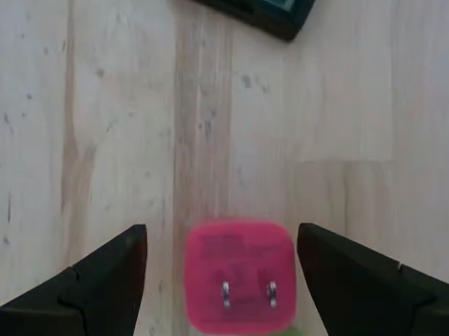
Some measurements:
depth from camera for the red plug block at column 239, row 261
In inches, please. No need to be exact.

4 inches.

